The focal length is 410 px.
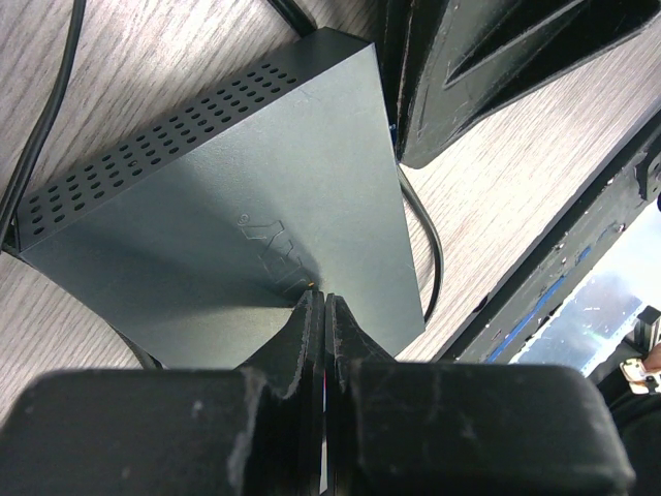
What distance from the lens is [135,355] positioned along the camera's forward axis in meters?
0.151

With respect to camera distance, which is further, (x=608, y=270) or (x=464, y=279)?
(x=608, y=270)

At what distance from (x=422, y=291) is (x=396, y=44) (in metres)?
0.157

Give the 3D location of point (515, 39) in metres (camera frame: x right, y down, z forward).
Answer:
(0.046, -0.053, 0.101)

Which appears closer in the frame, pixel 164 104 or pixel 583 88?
pixel 164 104

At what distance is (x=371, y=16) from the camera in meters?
0.133

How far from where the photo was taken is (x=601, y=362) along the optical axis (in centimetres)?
72.2

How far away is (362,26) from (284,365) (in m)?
0.112

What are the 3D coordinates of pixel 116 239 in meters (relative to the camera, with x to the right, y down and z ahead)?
(-0.052, -0.003, 0.097)

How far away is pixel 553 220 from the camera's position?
31.1 centimetres

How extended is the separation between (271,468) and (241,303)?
0.091 m

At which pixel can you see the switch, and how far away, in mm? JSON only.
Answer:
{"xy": [226, 208], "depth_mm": 110}

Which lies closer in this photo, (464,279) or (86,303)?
(86,303)

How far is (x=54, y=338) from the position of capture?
0.433 feet

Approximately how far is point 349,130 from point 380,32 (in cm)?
4.6

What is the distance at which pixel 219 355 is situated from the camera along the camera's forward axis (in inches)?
5.51

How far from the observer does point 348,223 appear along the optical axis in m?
0.140

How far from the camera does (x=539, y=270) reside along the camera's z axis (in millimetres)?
339
